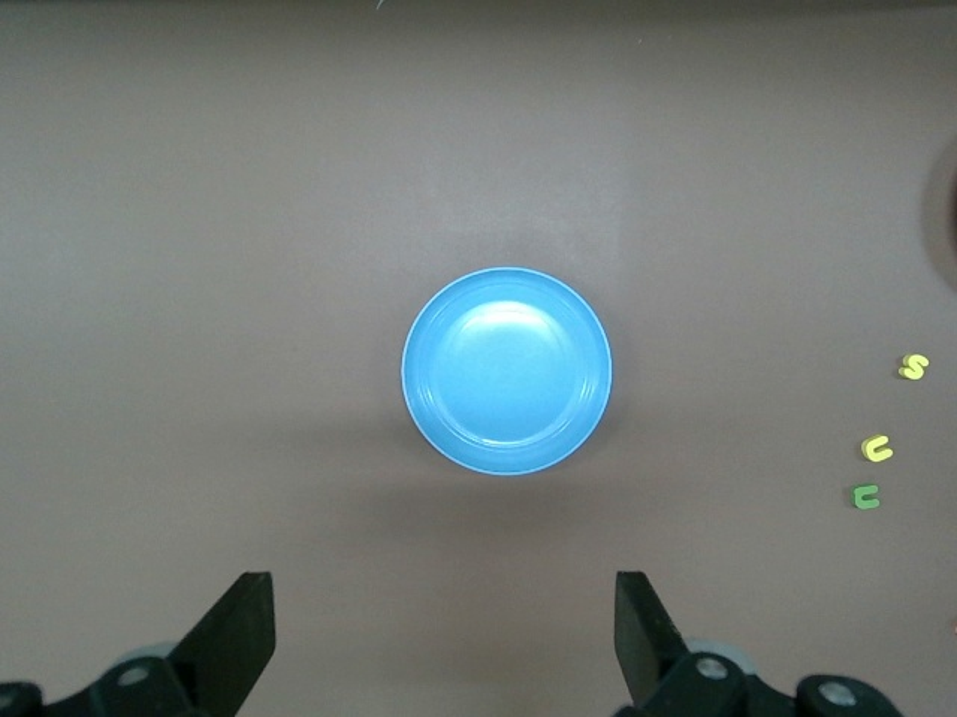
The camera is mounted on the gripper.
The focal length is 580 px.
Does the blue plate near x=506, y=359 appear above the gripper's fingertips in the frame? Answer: yes
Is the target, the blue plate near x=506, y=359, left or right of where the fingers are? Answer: right
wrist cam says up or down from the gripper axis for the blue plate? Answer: up
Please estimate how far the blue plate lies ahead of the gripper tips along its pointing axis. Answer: 40.4 cm
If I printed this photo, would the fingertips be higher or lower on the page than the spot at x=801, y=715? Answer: higher
